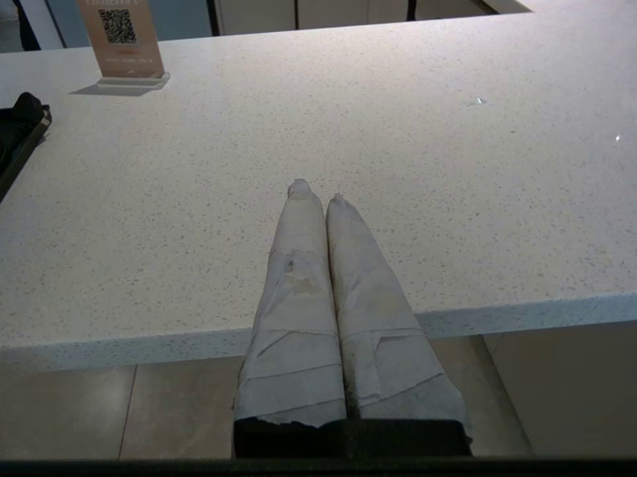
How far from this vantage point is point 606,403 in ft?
2.67

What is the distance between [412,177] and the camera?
43.4cm

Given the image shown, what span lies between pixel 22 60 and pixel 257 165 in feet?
1.69

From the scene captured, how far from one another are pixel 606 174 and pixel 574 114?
4.57 inches

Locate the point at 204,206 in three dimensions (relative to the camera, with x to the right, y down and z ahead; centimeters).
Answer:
(-10.8, -3.0, 40.2)

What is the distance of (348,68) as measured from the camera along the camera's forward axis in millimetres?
616

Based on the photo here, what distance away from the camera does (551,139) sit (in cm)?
48.4

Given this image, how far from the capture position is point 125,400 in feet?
3.73

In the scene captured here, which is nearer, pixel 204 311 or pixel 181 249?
pixel 204 311

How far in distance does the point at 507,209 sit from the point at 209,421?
97.6cm

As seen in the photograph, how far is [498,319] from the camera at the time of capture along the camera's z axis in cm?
33.9

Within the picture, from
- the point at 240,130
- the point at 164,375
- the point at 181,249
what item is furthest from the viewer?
the point at 164,375

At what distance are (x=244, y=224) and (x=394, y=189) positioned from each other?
0.487ft

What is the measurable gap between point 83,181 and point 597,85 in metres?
0.63

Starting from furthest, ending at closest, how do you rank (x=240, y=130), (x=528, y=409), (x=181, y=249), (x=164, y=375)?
(x=164, y=375) > (x=528, y=409) > (x=240, y=130) > (x=181, y=249)

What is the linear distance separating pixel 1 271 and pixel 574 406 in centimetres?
101.0

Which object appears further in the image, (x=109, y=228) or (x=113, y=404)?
(x=113, y=404)

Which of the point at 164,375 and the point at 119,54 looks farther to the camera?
the point at 164,375

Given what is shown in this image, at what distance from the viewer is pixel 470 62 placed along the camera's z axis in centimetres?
62.3

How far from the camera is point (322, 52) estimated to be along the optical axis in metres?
0.66

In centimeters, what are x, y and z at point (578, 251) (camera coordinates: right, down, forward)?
(21.3, 1.1, 36.7)

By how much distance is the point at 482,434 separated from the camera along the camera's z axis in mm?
1108

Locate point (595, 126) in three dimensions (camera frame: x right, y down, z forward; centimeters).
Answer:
(30.8, -12.5, 50.1)
